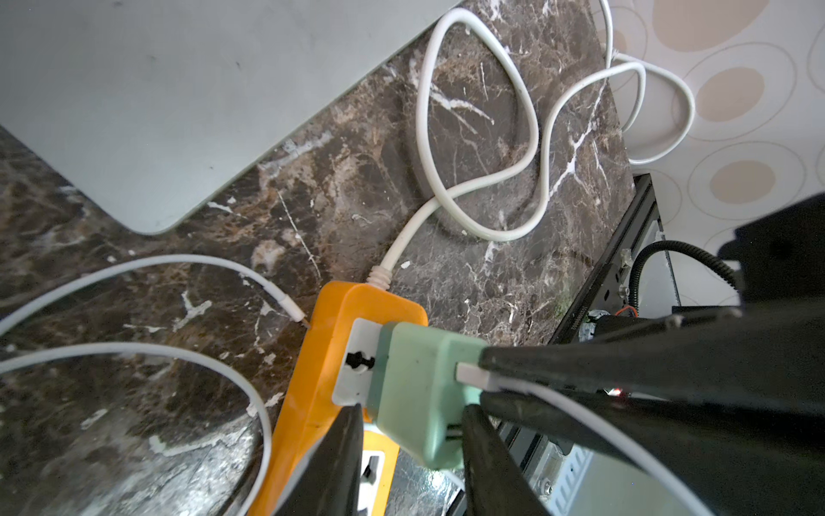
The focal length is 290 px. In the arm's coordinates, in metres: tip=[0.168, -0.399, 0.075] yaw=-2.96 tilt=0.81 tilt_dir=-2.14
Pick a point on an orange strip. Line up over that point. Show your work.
Orange strip: at (322, 357)
Where the gripper would land: (408, 420)
Error right in the picture ~ -0.016 m
Error up in the picture ~ 0.014 m
Picture right, in the arm's axes = (cos(yaw), sin(yaw)) = (cos(-2.96), sin(-2.96)) = (-0.984, -0.181)
Picture up, in the arm's axes = (-sin(yaw), cos(yaw)) = (0.181, -0.984)
Move = error right * picture right + error up * picture up = -0.016 * (-0.984, -0.181) + 0.014 * (0.181, -0.984) = (0.018, -0.011) m
New position = tip + move = (0.168, -0.399) + (0.018, -0.011) = (0.186, -0.410) m
Distance to move = sqrt(0.018**2 + (-0.011)**2) = 0.021 m
Lined up before moving (within 0.02 m)? 0.021 >= 0.02, so no
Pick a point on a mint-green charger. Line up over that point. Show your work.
Mint-green charger: at (420, 392)
Where the gripper would land: (408, 420)
Error right in the picture ~ 0.004 m
Error up in the picture ~ 0.007 m
Picture right, in the arm's axes = (cos(yaw), sin(yaw)) = (cos(-2.96), sin(-2.96)) = (-0.984, -0.181)
Picture up, in the arm's axes = (-sin(yaw), cos(yaw)) = (0.181, -0.984)
Move = error right * picture right + error up * picture up = 0.004 * (-0.984, -0.181) + 0.007 * (0.181, -0.984) = (-0.003, -0.008) m
New position = tip + move = (0.168, -0.399) + (-0.003, -0.008) = (0.165, -0.407) m
Distance to move = sqrt((-0.003)**2 + (-0.008)**2) = 0.009 m
Lined up before moving (within 0.02 m)? 0.009 < 0.02, so yes
